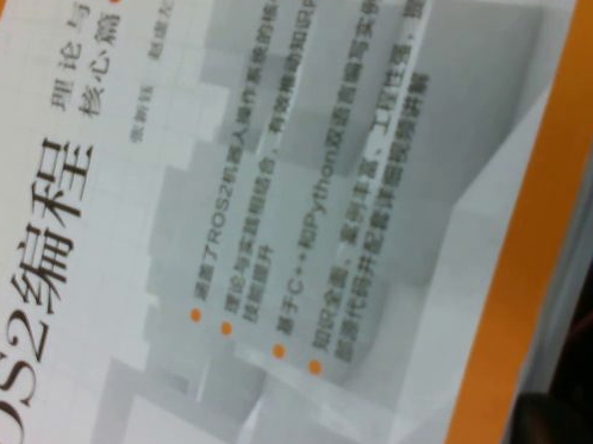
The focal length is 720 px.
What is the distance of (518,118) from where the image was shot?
0.414 ft

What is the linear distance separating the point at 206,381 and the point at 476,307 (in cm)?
6.0

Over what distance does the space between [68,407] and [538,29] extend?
131 mm

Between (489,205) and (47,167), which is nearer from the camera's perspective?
(489,205)

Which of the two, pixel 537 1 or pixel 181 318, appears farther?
pixel 181 318

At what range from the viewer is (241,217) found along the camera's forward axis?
0.15m

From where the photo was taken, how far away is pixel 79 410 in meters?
0.17

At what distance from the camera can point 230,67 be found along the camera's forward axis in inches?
6.18

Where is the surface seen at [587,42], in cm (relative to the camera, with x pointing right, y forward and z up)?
(4.8, 12.3, 3.0)

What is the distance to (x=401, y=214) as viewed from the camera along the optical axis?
0.440 feet

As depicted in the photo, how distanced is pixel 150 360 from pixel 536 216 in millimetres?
88

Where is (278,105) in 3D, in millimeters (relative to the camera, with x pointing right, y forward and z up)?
(-4, 150, 24)

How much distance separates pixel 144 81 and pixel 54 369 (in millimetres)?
73

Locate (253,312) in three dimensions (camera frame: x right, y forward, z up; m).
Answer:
(-0.009, 0.148, -0.019)

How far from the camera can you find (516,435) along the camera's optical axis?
0.371 ft

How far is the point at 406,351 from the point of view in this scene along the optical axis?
5.17 inches

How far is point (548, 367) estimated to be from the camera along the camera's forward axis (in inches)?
5.11

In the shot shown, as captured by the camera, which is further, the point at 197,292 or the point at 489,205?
the point at 197,292

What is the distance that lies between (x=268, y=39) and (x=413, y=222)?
0.05m

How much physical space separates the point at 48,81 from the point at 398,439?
0.12 m

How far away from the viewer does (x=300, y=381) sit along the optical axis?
14.2cm
